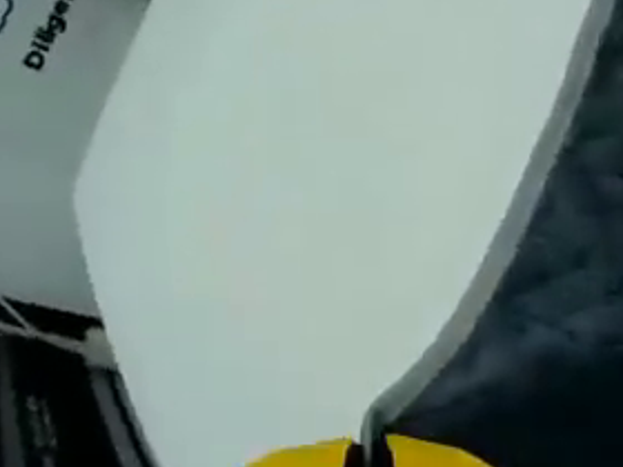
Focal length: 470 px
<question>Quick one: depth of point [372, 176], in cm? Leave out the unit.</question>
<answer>19.6</answer>
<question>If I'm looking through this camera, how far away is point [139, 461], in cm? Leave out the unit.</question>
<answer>197.0</answer>
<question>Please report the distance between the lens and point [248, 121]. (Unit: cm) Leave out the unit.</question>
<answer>29.5</answer>
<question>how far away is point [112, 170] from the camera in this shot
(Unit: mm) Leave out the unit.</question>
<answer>554</answer>
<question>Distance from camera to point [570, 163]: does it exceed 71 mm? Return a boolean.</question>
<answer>True</answer>
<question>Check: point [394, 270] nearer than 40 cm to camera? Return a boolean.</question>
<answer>True</answer>
